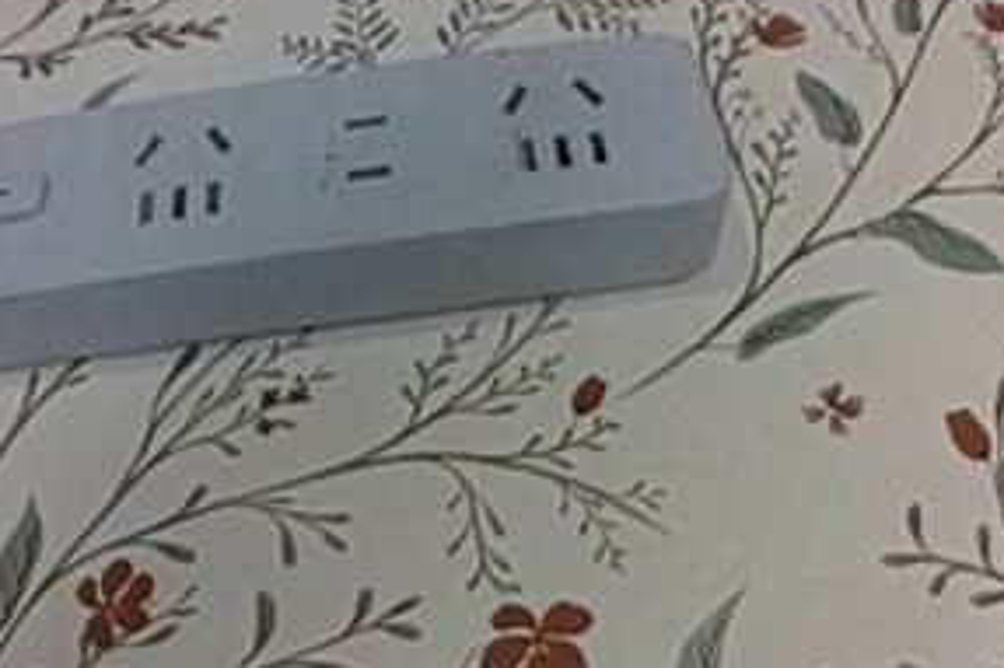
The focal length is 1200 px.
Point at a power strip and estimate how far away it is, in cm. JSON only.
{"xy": [484, 180], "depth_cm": 20.9}
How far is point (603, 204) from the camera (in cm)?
20.7
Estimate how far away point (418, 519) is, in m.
0.203
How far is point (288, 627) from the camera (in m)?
0.193
